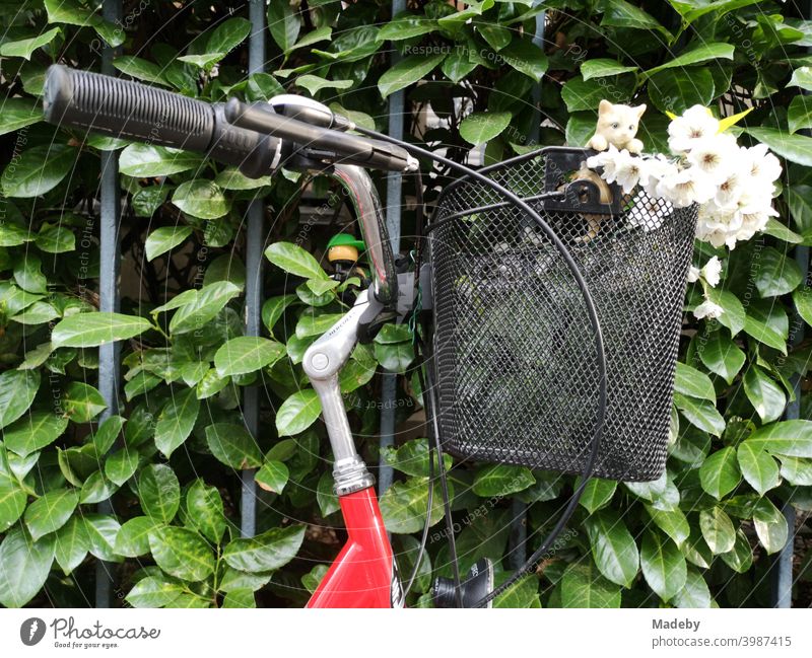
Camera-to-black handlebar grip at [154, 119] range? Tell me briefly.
It's roughly 67.4 cm from the lens.
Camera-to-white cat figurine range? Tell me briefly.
It's roughly 77.3 cm from the lens.
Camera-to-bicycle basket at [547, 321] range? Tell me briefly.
It's roughly 80.3 cm from the lens.
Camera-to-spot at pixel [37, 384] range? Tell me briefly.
It's roughly 111.6 cm from the lens.
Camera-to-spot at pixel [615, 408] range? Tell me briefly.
It's roughly 80.9 cm from the lens.
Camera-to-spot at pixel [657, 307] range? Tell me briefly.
It's roughly 81.7 cm from the lens.
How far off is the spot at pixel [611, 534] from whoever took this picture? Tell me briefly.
The spot at pixel [611, 534] sits about 110.8 cm away.
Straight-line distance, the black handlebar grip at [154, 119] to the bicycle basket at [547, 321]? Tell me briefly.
approx 30.1 cm
